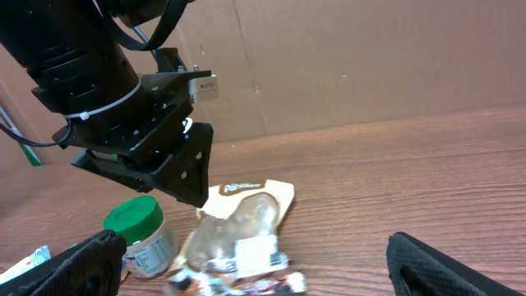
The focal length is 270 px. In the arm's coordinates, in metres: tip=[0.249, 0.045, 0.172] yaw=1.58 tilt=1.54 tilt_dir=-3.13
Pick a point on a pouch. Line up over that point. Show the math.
Pouch: at (238, 226)
Where the gripper would land: below the picture
Offset right in the picture: about -0.061 m
Offset up in the picture: about 0.177 m
Picture right, in the arm's axes = (cos(yaw), sin(yaw)) = (cos(1.58), sin(1.58)) = (-0.009, 1.000)
Picture up, in the arm's axes = (-sin(yaw), cos(yaw)) = (-1.000, -0.009)
Move = offset right * picture right + offset up * picture up = -0.061 * (-0.009, 1.000) + 0.177 * (-1.000, -0.009) = (-0.176, -0.063) m
New position = tip + move = (0.249, 0.045) + (-0.176, -0.063) = (0.073, -0.018) m
Distance to move = sqrt((-0.176)^2 + (-0.063)^2) = 0.187 m
Already lined up (within 0.02 m)? 0.187 >= 0.02, so no
